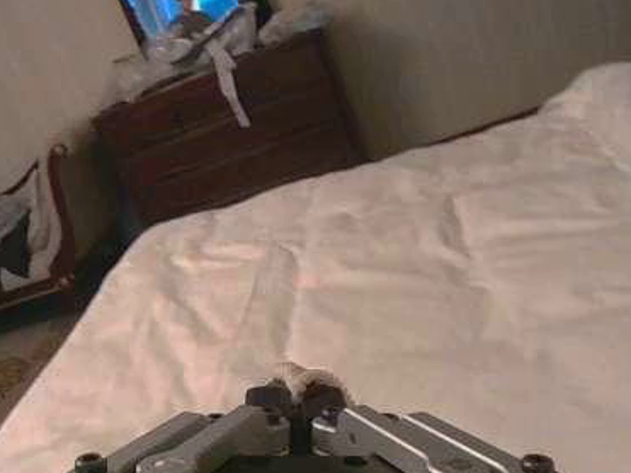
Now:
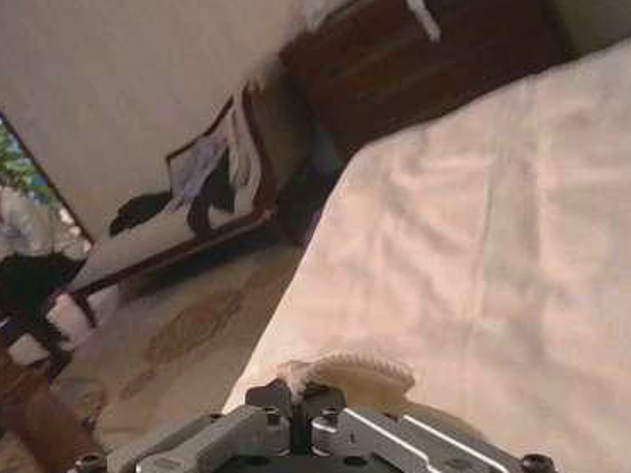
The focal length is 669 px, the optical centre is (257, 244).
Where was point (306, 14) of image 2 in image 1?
[124, 85]
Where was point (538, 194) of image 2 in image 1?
[296, 292]
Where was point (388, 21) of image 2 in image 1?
[203, 104]
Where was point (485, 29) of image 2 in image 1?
[290, 126]
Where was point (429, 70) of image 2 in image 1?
[237, 156]
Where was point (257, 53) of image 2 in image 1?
[72, 117]
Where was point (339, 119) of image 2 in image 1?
[147, 193]
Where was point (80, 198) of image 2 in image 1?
out of view
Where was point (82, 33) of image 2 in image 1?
out of view
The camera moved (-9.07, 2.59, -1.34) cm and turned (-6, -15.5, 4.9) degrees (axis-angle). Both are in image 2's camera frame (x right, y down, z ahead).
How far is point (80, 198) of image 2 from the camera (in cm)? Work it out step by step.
In image 1: out of view, so can't triangulate
Depth: about 476.9 cm
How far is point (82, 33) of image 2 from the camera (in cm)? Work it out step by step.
In image 1: out of view, so can't triangulate
Depth: about 411.7 cm
